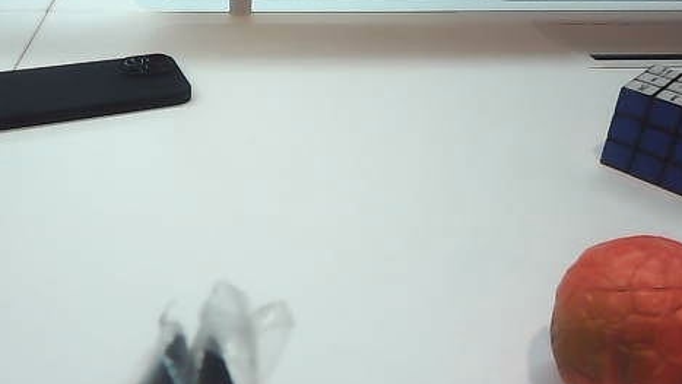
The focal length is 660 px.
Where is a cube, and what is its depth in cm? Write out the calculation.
Location: (660, 127)
Edges: (646, 181), (680, 71)
Apparent size = sqrt((680 - 646)^2 + (181 - 71)^2) = 115 px
Physical size ≈ 7.9 cm
Distance = focal length * physical size / apparent size = 660 * 7.9 / 115 = 45.3 cm
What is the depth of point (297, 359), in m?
0.298
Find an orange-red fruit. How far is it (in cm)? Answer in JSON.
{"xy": [637, 336], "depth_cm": 23.9}
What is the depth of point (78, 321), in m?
0.315
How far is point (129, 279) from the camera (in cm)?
34.2
